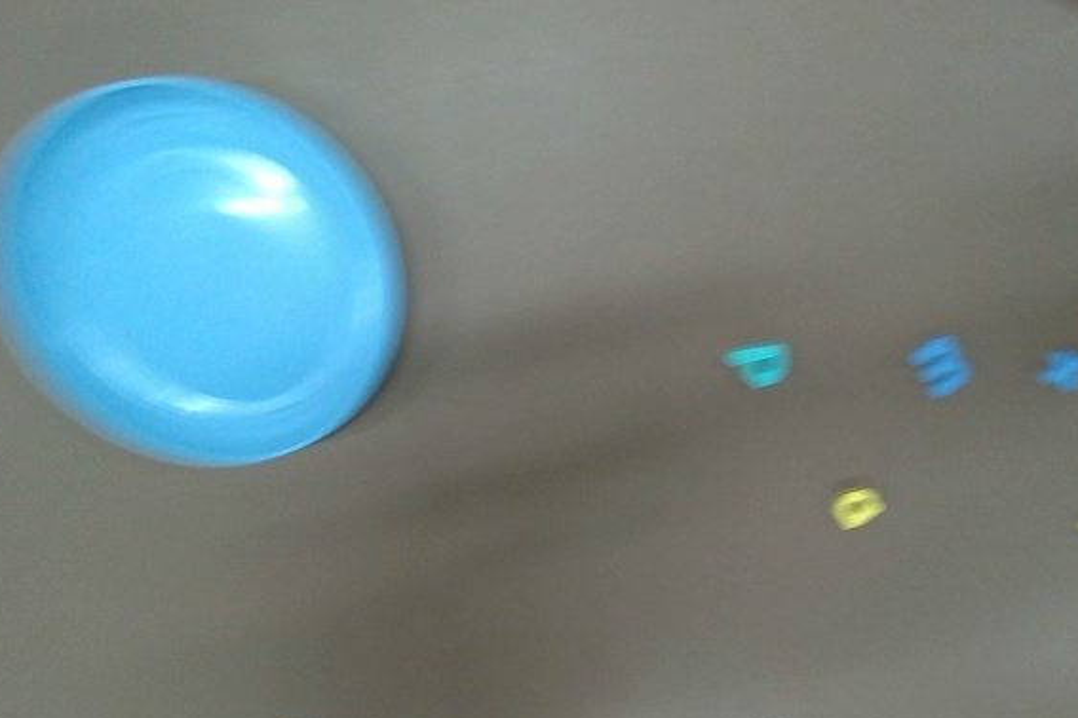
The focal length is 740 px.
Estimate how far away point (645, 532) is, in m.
0.491
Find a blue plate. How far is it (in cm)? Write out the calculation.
Location: (192, 264)
Edge pixels: (192, 78), (192, 462)
Size in pixels = 462 - 78 = 384 px
Real size: about 20.0 cm
Depth = focal length * real size / size in pixels = 740 * 20.0 / 384 = 38.5 cm
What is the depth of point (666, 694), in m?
0.536
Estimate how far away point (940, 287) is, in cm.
46.1
